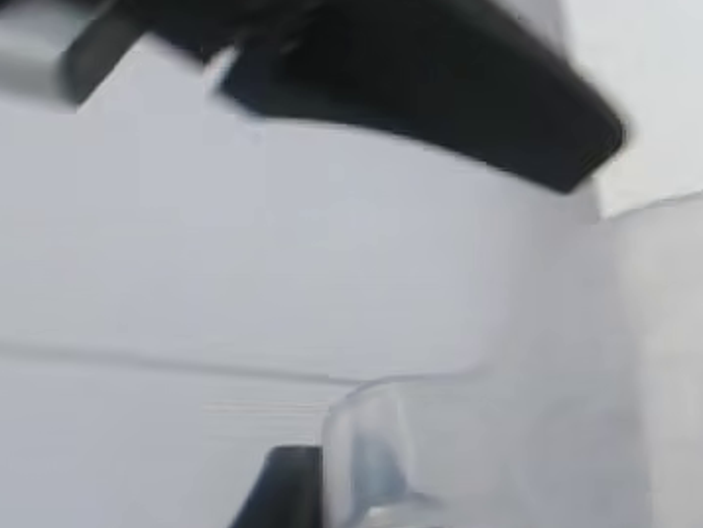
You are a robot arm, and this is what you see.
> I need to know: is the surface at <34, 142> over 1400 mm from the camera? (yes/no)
No.
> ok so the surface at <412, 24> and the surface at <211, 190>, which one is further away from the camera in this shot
surface at <211, 190>
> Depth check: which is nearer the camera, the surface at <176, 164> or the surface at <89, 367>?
surface at <89, 367>
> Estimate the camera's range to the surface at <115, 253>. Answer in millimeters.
554
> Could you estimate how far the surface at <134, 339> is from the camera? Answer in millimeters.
530
